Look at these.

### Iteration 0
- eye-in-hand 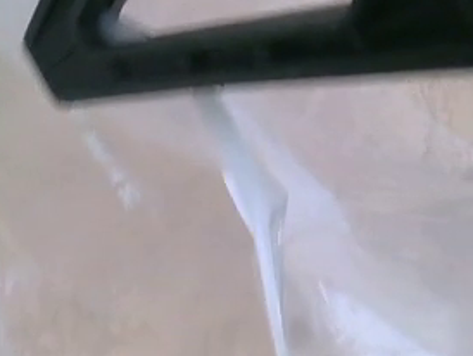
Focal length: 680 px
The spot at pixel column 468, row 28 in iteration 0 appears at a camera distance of 74 mm.
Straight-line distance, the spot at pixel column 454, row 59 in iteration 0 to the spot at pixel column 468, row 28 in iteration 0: 5 mm.

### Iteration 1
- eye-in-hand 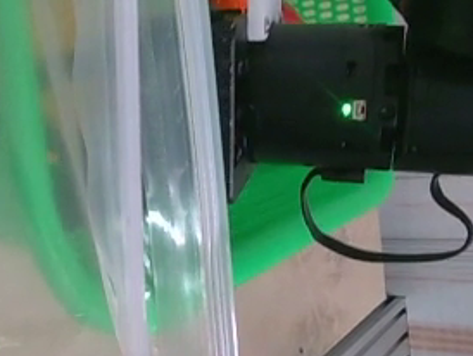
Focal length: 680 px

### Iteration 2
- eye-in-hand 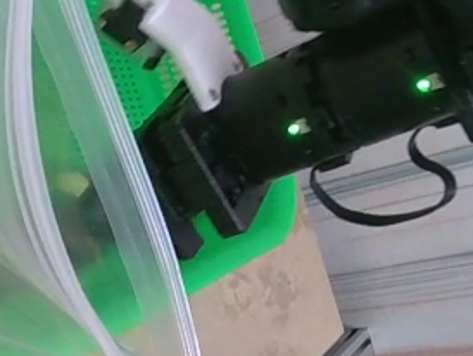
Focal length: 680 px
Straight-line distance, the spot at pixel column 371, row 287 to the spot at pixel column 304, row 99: 581 mm.

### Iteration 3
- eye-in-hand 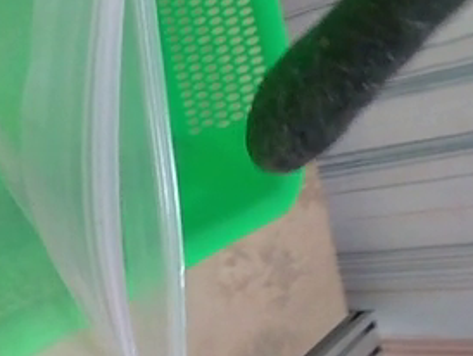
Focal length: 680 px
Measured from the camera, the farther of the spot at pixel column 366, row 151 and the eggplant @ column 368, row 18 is the spot at pixel column 366, row 151.
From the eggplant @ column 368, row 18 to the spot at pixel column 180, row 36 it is 312 mm.
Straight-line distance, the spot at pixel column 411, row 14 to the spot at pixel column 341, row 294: 571 mm.
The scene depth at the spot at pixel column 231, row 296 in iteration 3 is 578 mm.
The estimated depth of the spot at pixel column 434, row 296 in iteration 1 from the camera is 822 mm.
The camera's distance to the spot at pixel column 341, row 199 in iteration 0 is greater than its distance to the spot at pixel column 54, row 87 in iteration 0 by 266 mm.
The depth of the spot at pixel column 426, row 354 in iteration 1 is 838 mm.
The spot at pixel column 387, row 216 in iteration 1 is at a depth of 833 mm.
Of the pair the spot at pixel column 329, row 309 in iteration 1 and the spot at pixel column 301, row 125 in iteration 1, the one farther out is the spot at pixel column 329, row 309 in iteration 1.
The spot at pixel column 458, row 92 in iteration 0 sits 461 mm from the camera.
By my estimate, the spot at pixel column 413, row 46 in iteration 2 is 283 mm from the camera.
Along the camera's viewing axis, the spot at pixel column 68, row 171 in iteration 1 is 219 mm out.
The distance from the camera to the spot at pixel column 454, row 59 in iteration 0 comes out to 78 mm.
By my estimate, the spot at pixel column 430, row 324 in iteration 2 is 825 mm from the camera.
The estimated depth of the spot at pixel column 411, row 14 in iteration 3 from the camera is 215 mm.
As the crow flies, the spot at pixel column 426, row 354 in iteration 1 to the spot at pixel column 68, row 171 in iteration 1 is 712 mm.
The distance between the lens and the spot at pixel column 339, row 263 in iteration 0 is 365 mm.
